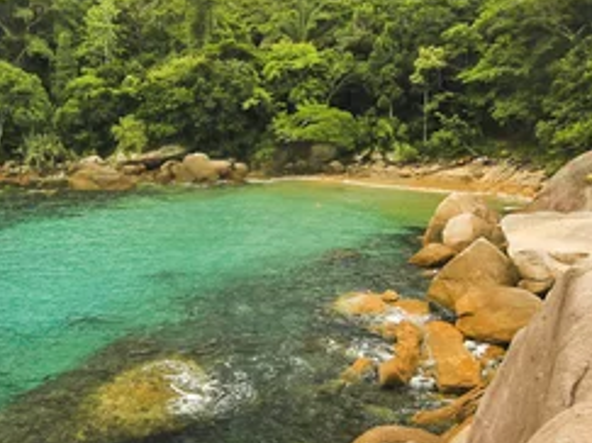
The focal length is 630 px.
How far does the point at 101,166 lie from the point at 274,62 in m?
15.0

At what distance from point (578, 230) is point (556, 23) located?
2291 centimetres

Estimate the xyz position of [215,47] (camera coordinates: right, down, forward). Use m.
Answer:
(-6.16, -12.70, 46.16)

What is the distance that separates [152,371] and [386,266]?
30.9 feet

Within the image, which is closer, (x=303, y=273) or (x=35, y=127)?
(x=303, y=273)

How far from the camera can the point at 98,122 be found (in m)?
47.5

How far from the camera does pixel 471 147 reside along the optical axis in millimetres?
42299

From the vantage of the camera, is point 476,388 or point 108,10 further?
point 108,10

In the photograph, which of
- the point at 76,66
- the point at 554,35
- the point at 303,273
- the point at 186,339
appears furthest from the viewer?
the point at 76,66

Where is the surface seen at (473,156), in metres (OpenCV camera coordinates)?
(10.98, -4.05, 41.61)

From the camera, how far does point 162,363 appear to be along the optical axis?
456 inches

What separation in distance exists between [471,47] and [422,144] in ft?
22.4

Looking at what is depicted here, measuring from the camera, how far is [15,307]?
14655 mm

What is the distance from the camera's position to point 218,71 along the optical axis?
44.8 meters

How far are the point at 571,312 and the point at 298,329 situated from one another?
779 cm

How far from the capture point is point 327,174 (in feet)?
142

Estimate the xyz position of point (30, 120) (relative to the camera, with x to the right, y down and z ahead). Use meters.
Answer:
(-19.95, -7.51, 45.33)

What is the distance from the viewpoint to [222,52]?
47.2 metres

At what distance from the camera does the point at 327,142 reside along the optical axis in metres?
44.7

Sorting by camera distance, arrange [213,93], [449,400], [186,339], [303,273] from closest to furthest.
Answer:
[449,400] < [186,339] < [303,273] < [213,93]

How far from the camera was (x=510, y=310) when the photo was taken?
13.2 metres

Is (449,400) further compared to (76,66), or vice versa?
(76,66)

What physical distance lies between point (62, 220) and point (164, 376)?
1753 cm
